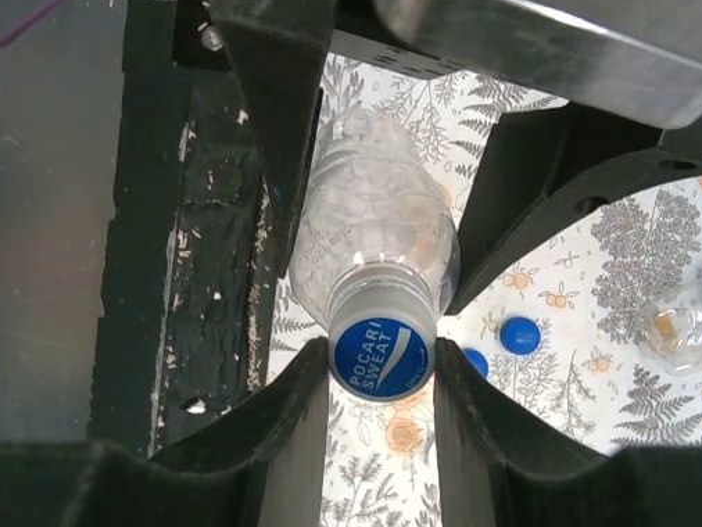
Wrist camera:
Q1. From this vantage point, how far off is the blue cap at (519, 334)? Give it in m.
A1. Maybe 0.430 m.

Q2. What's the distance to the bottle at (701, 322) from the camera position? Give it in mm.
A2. Somewhere near 416 mm.

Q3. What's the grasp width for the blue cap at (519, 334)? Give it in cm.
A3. Probably around 3.1 cm.

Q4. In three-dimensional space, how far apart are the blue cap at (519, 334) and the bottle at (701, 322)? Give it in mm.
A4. About 138 mm apart.

